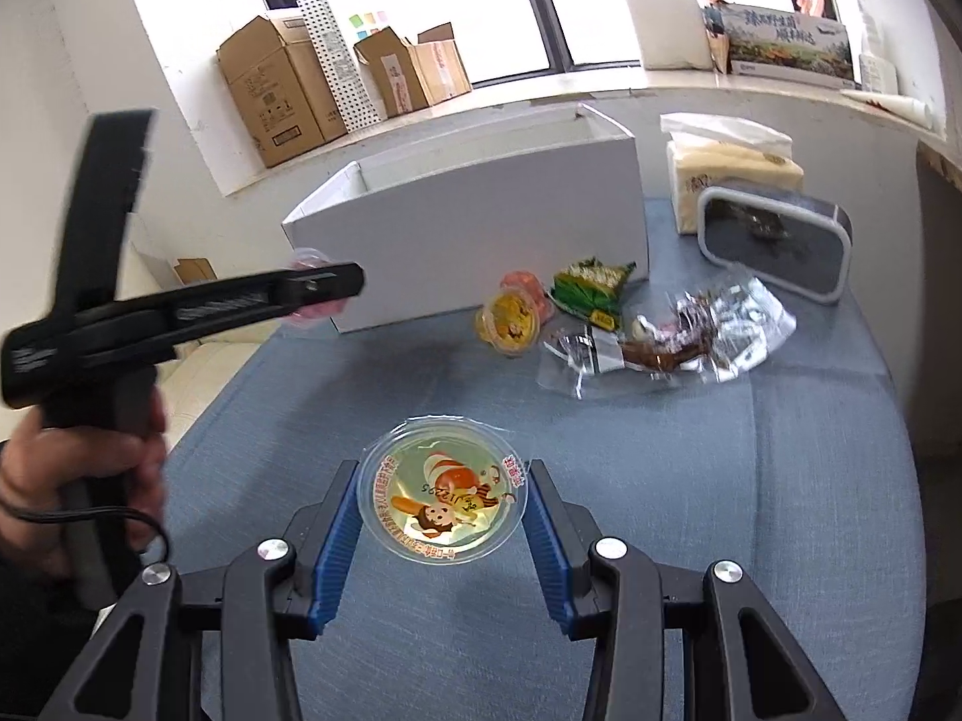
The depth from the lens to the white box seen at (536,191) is 26.4 cm.
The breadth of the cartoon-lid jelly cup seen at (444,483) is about 4.5 cm.
